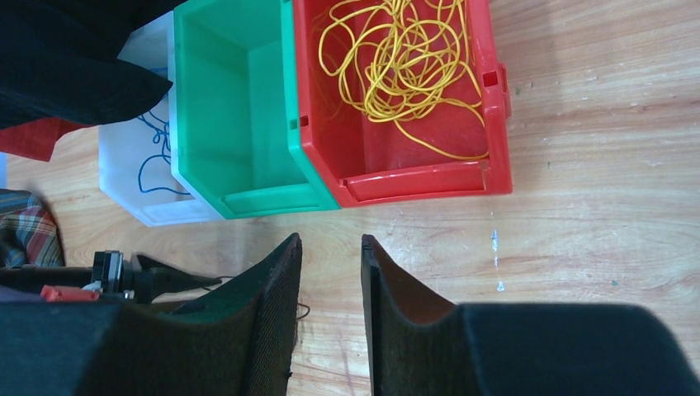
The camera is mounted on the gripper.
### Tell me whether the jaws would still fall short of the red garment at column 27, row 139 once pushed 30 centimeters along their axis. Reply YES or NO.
NO

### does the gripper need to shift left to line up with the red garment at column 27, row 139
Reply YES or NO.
YES

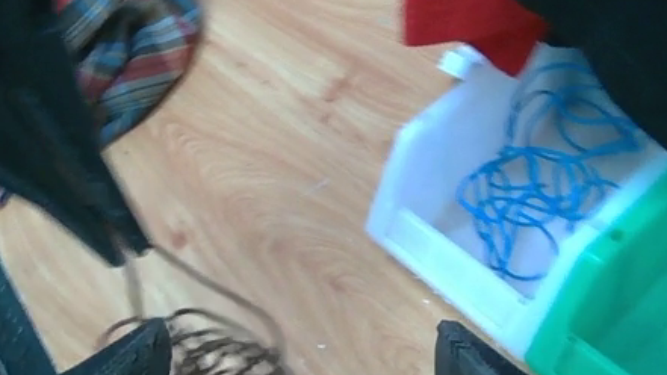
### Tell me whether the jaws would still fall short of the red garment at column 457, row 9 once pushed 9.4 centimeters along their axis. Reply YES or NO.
YES

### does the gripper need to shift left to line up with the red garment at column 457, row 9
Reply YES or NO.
NO

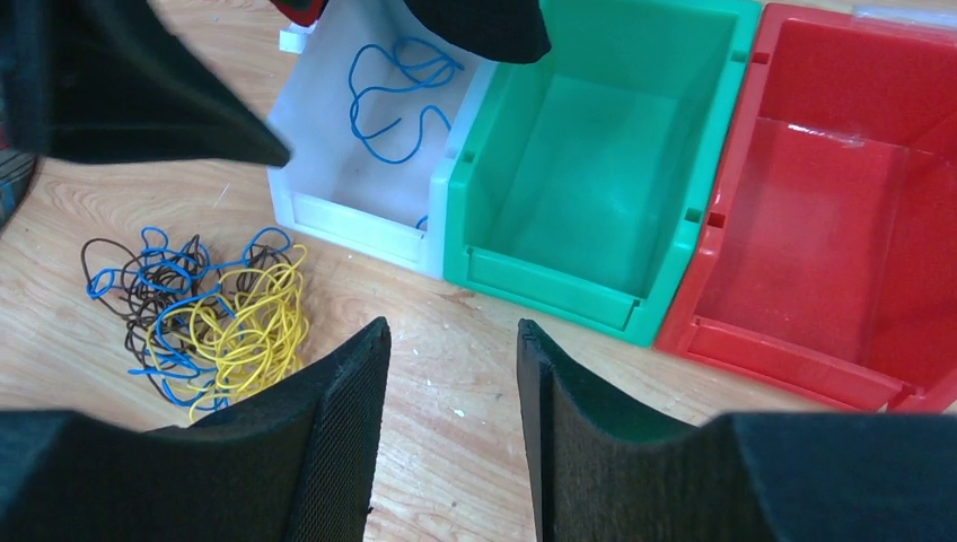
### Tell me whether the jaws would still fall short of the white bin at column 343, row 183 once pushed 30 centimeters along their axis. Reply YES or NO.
NO

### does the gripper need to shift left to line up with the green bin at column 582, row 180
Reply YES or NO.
NO

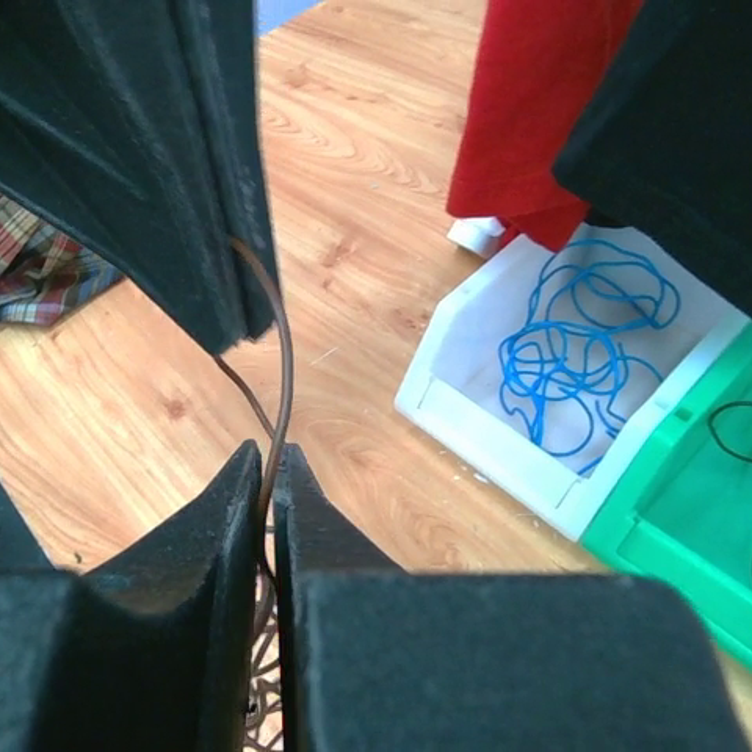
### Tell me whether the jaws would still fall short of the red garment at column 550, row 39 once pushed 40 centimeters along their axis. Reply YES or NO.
NO

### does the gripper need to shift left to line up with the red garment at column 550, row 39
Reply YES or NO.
NO

